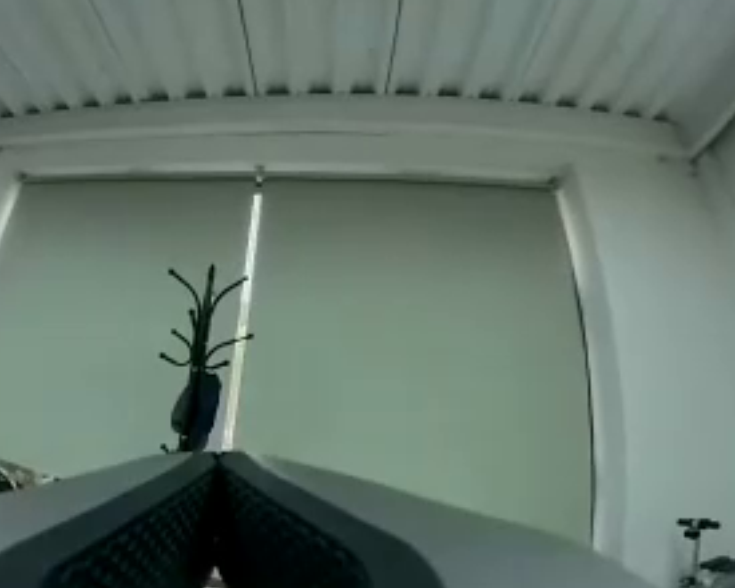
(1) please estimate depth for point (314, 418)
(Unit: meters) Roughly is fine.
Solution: It's roughly 1.78 meters from the lens.
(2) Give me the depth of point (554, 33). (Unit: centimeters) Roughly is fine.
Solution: Estimated at 174 centimeters.
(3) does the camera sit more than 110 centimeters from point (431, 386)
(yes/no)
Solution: yes
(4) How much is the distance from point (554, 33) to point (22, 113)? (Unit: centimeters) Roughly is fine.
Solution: 315 centimeters
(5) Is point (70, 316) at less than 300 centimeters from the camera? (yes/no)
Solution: yes
